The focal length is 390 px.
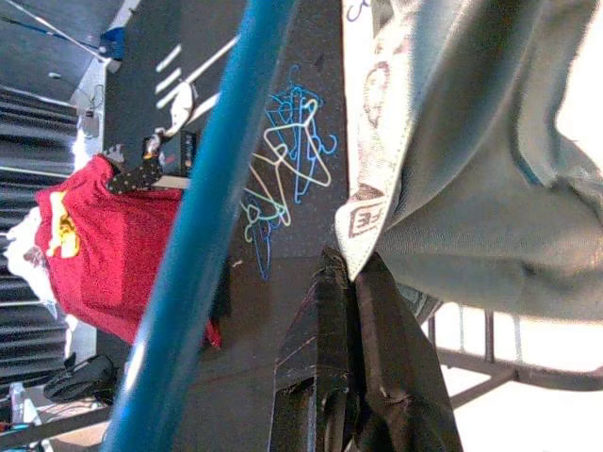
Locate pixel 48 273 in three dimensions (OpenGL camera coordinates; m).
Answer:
(-1.042, -0.191, -1.543)

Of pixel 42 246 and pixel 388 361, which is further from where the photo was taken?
pixel 42 246

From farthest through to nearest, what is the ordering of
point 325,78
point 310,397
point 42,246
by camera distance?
point 42,246
point 325,78
point 310,397

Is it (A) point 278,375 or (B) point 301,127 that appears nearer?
(A) point 278,375

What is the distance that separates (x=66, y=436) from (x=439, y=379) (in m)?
0.562

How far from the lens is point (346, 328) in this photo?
7.2 cm

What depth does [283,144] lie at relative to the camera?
1.249 m

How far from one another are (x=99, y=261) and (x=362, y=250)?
1370mm

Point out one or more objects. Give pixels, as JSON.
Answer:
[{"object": "shirt", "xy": [471, 188]}]

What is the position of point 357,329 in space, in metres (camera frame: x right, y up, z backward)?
(0.010, -0.020, -0.074)

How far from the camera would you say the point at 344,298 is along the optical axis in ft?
0.256

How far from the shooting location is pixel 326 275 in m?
0.083

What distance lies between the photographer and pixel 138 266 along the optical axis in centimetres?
124.6

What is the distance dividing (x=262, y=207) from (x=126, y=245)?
17.96 inches

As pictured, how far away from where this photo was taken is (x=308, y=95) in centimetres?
117.5

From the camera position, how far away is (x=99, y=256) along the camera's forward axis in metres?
1.263

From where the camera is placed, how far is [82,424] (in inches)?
19.00

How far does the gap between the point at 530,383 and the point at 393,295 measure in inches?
25.66
